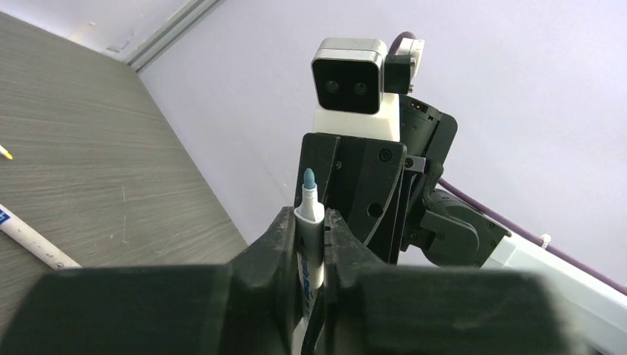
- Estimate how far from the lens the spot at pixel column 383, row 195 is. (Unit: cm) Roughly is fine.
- Roughly 17 cm.
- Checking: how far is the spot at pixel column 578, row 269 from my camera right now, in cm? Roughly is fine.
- Roughly 29 cm.
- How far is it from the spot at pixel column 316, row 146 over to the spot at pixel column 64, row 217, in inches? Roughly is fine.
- Roughly 12 in.
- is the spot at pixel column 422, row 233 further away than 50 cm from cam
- No.
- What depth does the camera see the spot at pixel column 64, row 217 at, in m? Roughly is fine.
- Roughly 0.34 m.
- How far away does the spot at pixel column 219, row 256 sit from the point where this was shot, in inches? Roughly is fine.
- Roughly 22 in.
